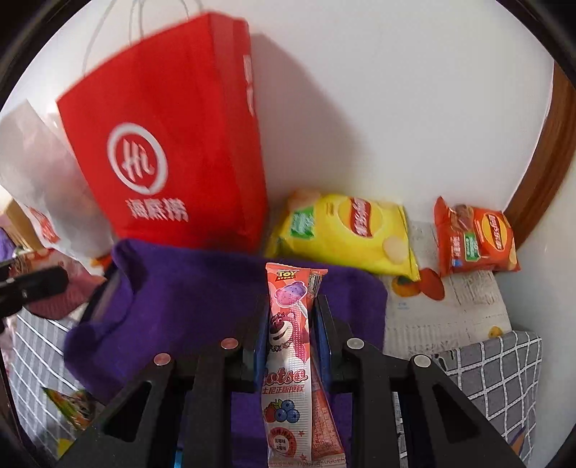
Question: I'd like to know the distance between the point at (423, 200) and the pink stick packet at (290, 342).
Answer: approximately 31.7 cm

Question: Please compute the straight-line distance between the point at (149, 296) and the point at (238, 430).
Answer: approximately 19.2 cm

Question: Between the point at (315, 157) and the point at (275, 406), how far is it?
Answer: approximately 27.4 cm

